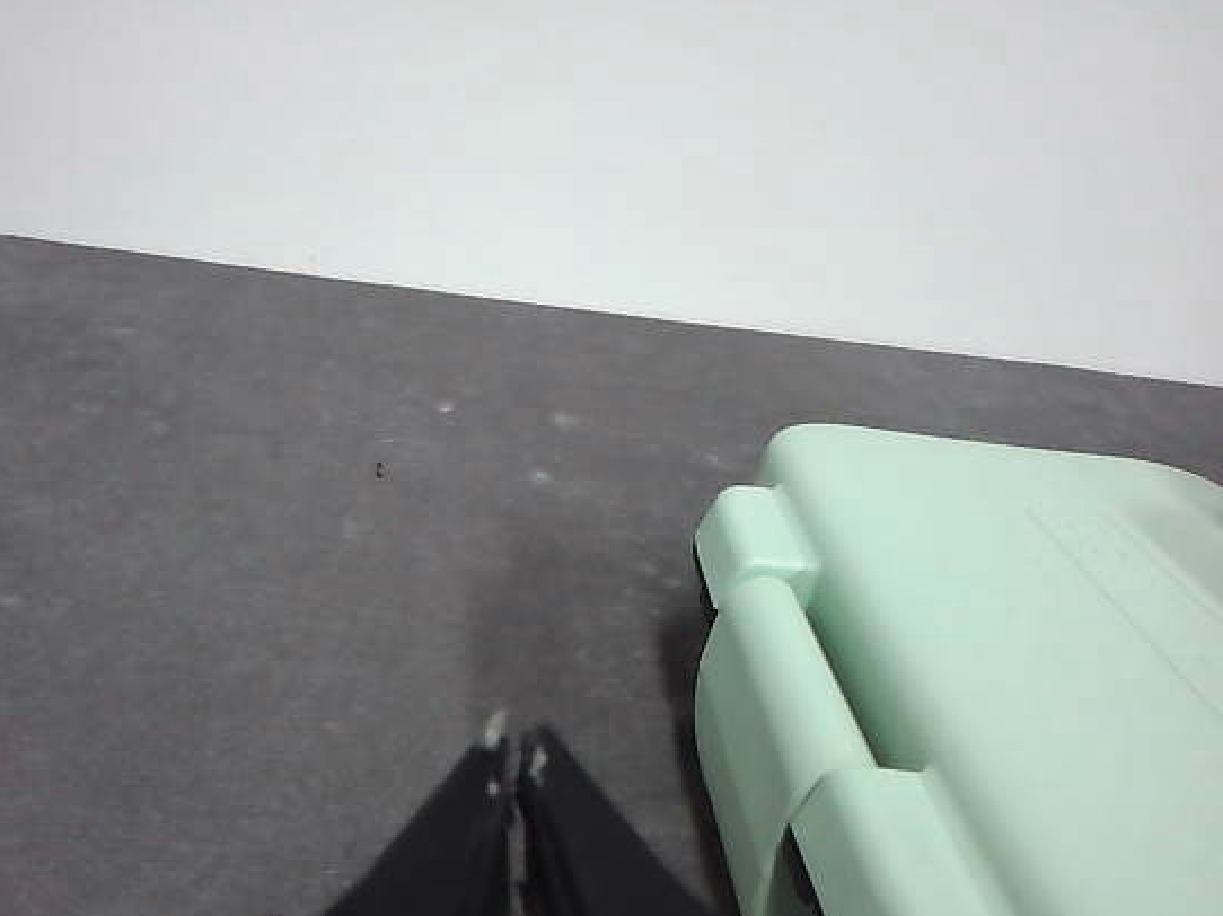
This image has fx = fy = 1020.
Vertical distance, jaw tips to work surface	0.13 m
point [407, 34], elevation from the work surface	0.15 m
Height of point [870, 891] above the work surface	0.07 m
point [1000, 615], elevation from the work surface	0.09 m
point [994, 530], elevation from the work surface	0.09 m
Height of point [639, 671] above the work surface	0.00 m
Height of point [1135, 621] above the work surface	0.09 m
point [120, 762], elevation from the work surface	0.00 m
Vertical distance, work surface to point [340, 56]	0.14 m
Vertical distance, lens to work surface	0.22 m
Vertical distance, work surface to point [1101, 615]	0.09 m
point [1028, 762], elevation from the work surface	0.09 m
